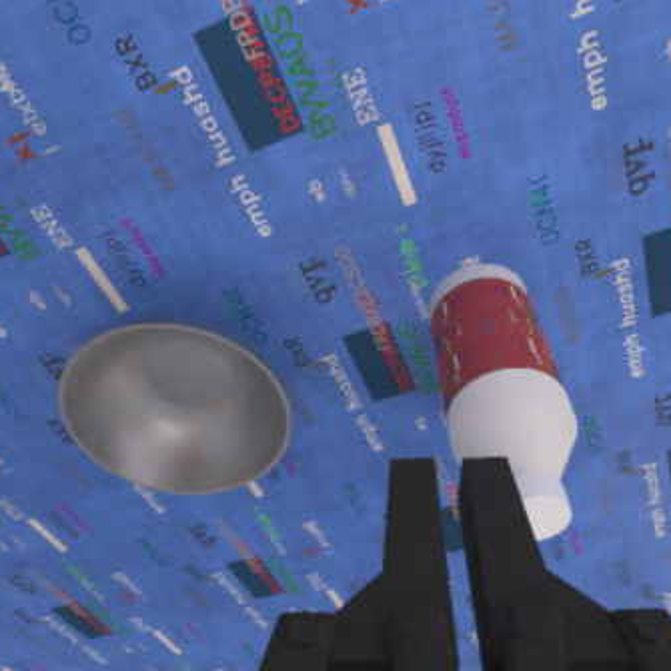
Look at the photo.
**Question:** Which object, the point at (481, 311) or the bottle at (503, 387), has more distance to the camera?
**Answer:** point at (481, 311)

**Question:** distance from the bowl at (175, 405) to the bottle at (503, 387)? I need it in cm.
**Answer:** 23.9

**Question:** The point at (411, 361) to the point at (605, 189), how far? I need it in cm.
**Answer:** 15.1

